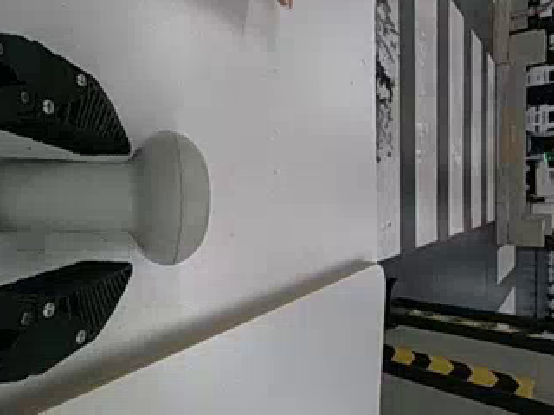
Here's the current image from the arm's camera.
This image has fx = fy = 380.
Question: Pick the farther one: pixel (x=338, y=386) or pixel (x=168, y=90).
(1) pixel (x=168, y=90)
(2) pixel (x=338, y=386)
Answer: (2)

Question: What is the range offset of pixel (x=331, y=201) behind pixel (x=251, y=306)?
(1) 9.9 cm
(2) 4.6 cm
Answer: (1)

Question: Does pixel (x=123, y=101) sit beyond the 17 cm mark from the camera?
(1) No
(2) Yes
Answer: (2)

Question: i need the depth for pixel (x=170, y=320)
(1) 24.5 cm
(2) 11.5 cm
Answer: (1)

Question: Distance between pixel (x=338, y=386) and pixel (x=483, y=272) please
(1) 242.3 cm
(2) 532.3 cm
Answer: (2)

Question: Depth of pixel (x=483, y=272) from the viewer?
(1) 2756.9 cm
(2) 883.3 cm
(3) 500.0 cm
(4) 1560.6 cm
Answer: (3)

